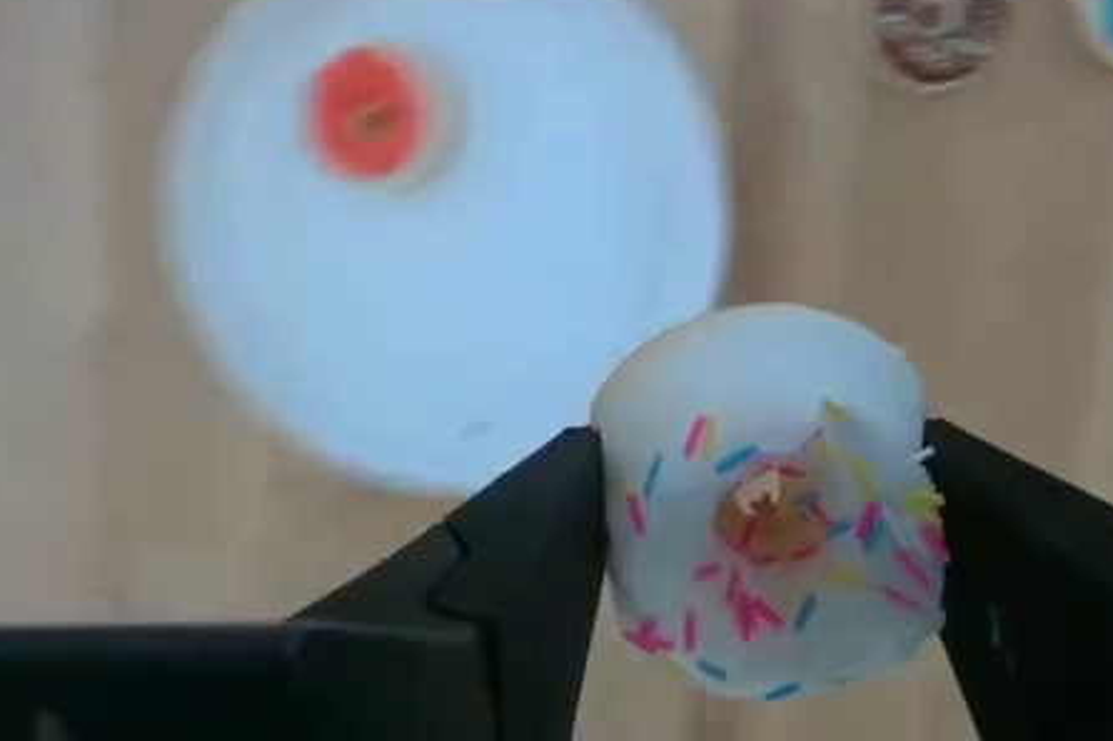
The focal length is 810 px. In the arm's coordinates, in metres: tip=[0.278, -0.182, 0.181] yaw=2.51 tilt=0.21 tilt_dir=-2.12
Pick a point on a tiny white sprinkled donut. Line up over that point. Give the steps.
Tiny white sprinkled donut: pixel (779, 555)
Where the gripper would land: (747, 439)
Error right in the picture ≈ 0.003 m
Error up in the picture ≈ -0.007 m
Picture right, in the arm's axes = (cos(yaw), sin(yaw)) = (cos(2.51), sin(2.51)) = (-0.807, 0.590)
Picture up, in the arm's axes = (-sin(yaw), cos(yaw)) = (-0.590, -0.807)
Move = error right × picture right + error up × picture up = 0.003 × (-0.807, 0.590) + (-0.007) × (-0.590, -0.807) = (0.002, 0.007) m
New position = tip + move = (0.278, -0.182) + (0.002, 0.007) = (0.280, -0.175) m
Length of the move = √(0.002² + 0.007²) = 0.007 m
Lined up already (within 0.02 m)? 0.007 < 0.02, so yes
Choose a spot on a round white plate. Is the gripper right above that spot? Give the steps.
Round white plate: pixel (420, 315)
Where the gripper would land: (747, 439)
Error right in the picture ≈ -0.107 m
Error up in the picture ≈ -0.014 m (measured in the arm's xy plane; from this camera angle, the point appears above the landing spot)
Picture right, in the arm's axes = (cos(yaw), sin(yaw)) = (cos(2.51), sin(2.51)) = (-0.807, 0.590)
Picture up, in the arm's axes = (-sin(yaw), cos(yaw)) = (-0.590, -0.807)
Move = error right × picture right + error up × picture up = -0.107 × (-0.807, 0.590) + (-0.014) × (-0.590, -0.807) = (0.095, -0.052) m
New position = tip + move = (0.278, -0.182) + (0.095, -0.052) = (0.373, -0.234) m
Length of the move = √(0.095² + (-0.052)²) = 0.108 m
Lined up (within 0.02 m)? 0.108 ≥ 0.02, so no
